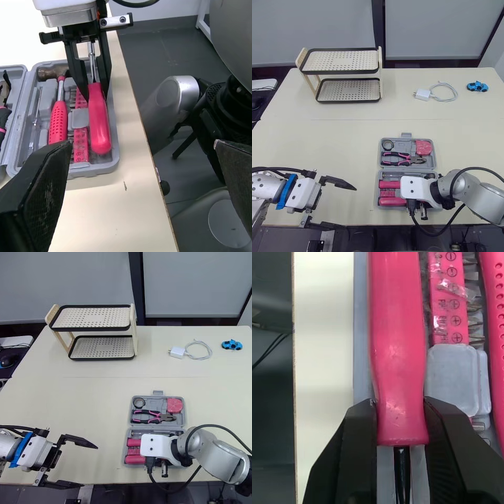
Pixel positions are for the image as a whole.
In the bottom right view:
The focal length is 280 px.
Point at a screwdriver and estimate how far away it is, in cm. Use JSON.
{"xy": [395, 336], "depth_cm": 9.8}
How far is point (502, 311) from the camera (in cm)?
12.0
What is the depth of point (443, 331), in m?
0.124
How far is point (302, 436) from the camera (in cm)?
13.6
